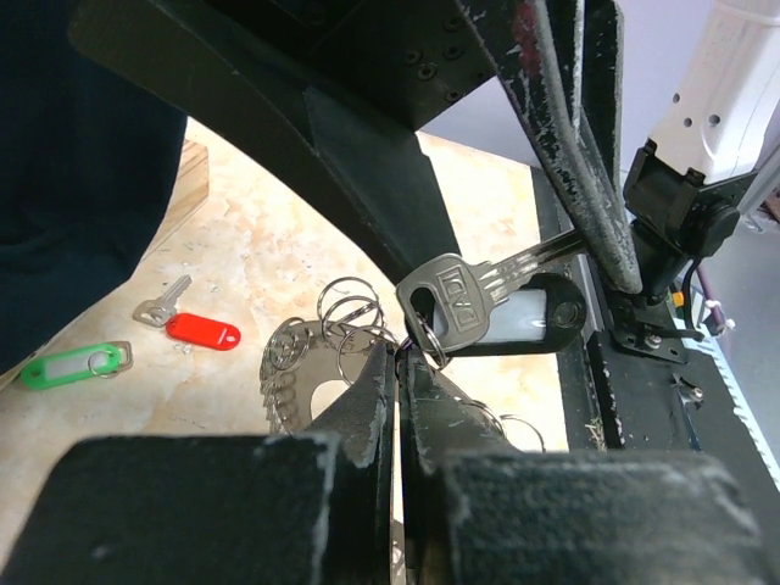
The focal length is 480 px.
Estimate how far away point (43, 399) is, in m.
0.26
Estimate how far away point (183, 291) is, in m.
0.34
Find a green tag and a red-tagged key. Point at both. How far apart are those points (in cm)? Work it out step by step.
Green tag: pixel (44, 372), depth ≈ 26.9 cm
Red-tagged key: pixel (188, 328), depth ≈ 31.6 cm
Offset in the image plane ≈ 6.6 cm
Depth offset = 31.6 − 26.9 = 4.7 cm
Straight-line distance = √(offset in the image plane² + depth offset²) = √(6.6² + 4.7²) = 8.1 cm
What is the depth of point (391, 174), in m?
0.13
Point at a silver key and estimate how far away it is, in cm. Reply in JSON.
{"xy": [155, 311], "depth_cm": 31.5}
